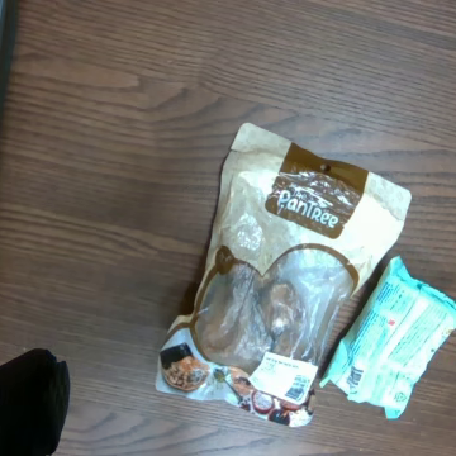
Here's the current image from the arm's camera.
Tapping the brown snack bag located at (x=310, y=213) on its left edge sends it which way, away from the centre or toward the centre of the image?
Away from the centre
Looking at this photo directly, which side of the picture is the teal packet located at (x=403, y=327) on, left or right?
Right
